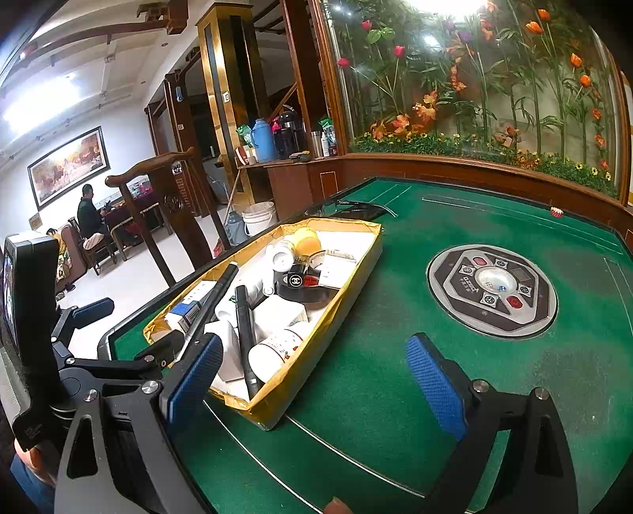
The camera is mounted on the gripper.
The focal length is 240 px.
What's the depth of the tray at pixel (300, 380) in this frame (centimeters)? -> 17.5cm
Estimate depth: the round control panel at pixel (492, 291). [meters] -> 0.235m
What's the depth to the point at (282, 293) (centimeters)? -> 25.7cm
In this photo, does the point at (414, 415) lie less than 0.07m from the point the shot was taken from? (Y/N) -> N
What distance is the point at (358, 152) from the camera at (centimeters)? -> 139.4cm
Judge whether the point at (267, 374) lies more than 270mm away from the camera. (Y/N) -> N
